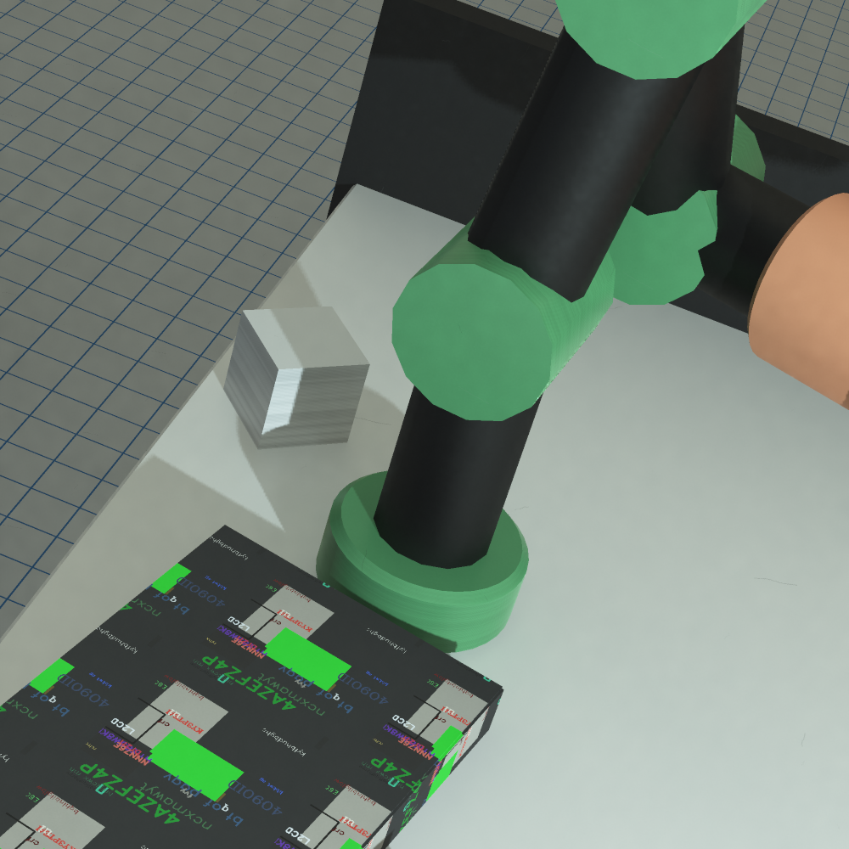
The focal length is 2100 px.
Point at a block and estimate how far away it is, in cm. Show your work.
Pixel: (295, 377)
Opposite edges: (293, 308), (299, 446)
Span in pixels = √((299 - 293)² + (446 - 308)²) = 138 px
Real span ≈ 6.4 cm
Depth = focal length · real span / span in pixels = 2100 · 6.4 / 138 = 97.4 cm
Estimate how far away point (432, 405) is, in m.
0.834
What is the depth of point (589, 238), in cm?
78.0
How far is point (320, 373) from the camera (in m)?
0.951
